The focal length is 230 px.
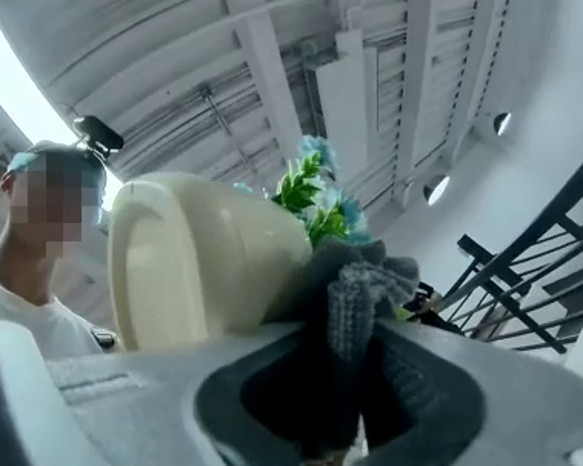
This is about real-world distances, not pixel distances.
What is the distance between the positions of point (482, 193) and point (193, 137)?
5.49m

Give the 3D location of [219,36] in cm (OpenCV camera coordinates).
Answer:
(-57.2, -130.7, 127.3)

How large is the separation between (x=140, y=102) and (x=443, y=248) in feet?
15.81

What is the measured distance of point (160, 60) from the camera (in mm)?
1230

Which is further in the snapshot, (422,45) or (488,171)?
(488,171)

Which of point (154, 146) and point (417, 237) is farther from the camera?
point (417, 237)

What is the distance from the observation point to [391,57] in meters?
2.02

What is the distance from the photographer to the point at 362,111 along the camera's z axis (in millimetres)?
1965

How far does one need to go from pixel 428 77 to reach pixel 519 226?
3.88 m

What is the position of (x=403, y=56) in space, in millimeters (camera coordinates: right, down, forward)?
(1274, -2135, 2069)

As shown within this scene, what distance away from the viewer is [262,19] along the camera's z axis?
106.3 centimetres

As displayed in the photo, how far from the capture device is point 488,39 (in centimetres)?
209.2

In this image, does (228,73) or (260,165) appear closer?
(228,73)

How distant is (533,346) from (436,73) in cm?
376.5

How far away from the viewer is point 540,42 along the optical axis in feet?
6.25

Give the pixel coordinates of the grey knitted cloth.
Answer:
(354, 302)

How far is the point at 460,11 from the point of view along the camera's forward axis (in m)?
1.83

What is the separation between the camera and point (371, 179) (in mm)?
3602
